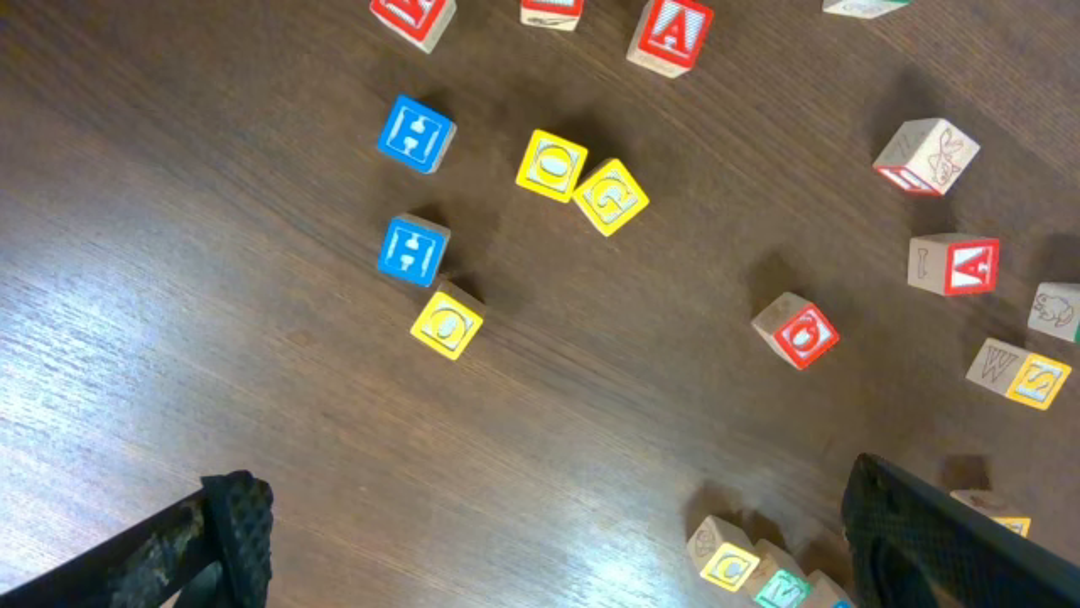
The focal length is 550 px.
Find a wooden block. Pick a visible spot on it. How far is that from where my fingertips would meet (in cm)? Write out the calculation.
Where the fingertips would meet: pixel (535, 500), depth ≈ 9.5 cm
Wooden block: pixel (928, 154), depth ≈ 29.3 cm
Forward = object depth - fingertip depth = 29.3 - 9.5 = 19.8 cm
Right of the fingertips ≈ 21.1 cm
Down from the fingertips ≈ -11.6 cm
Total distance = √(forward² + right² + down²) = √(19.8² + 21.1² + (-11.6)²) = 31.2 cm
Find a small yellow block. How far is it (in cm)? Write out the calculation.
Pixel: (552, 162)
Edge pixels: (525, 156), (579, 177)
Apparent span = √((579 - 525)² + (177 - 156)²) = 58 px
Real span ≈ 3.0 cm
Depth = focal length · real span / apparent span = 550 · 3.0 / 58 = 28.4 cm
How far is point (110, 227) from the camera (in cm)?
31.5
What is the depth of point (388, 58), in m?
0.300
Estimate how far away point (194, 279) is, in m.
0.324
